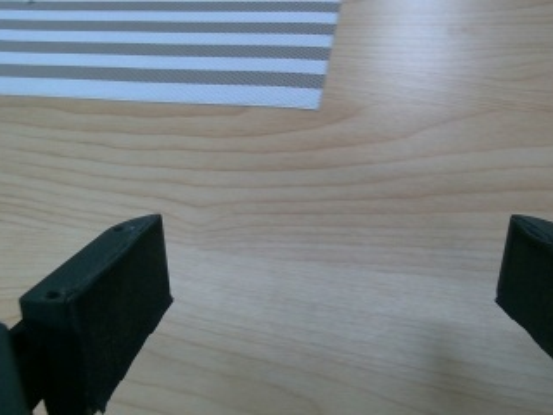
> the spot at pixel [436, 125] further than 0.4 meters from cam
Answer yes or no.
no
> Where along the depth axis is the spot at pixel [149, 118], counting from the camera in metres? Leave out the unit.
0.192
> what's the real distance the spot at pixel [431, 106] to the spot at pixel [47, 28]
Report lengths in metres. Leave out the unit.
0.243
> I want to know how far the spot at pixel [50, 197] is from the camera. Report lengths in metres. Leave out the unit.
0.173
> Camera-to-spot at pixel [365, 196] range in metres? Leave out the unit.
0.150
